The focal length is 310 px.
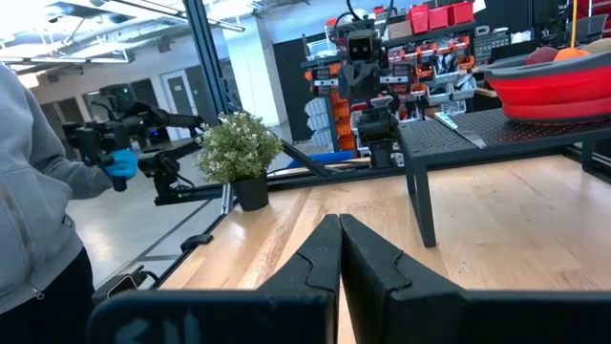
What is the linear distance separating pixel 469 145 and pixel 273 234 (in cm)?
35.4

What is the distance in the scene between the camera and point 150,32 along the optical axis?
15.153 ft

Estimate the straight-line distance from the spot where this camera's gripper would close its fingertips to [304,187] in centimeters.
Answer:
66.8

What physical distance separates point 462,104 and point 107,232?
3453mm

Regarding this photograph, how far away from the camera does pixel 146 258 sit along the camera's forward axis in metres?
2.477

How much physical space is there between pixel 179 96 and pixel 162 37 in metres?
0.884

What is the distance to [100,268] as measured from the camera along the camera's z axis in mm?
2421

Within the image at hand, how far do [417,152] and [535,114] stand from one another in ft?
0.505

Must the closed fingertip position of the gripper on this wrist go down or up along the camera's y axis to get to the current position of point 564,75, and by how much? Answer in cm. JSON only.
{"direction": "up", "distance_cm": 12.7}

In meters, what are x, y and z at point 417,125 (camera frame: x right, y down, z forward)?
(0.197, -0.086, 0.547)

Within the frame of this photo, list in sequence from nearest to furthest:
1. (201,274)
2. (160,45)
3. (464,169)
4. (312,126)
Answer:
(201,274) → (464,169) → (312,126) → (160,45)

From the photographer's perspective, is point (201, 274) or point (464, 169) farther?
point (464, 169)

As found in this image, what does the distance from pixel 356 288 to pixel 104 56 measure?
19.137ft

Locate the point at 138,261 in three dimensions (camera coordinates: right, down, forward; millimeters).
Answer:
(-1347, 702, 2453)

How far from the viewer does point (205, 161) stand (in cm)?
62.2

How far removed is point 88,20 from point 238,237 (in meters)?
5.519

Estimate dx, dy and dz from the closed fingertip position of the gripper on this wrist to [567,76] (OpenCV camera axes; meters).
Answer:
(0.278, -0.126, 0.228)

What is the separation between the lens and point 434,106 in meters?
2.268

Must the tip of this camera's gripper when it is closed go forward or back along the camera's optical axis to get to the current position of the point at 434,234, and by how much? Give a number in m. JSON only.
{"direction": "forward", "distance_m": 0.318}

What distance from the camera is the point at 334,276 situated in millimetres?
63

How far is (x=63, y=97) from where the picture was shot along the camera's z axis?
4.781 metres

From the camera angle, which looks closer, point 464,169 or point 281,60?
point 464,169

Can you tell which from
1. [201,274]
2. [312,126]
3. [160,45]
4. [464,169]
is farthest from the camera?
[160,45]

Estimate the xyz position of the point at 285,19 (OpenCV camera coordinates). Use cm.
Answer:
(-32.1, -237.5, 472.6)

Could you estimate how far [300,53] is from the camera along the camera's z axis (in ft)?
15.586

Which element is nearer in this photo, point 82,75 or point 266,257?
point 266,257

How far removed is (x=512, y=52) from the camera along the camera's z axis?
1963mm
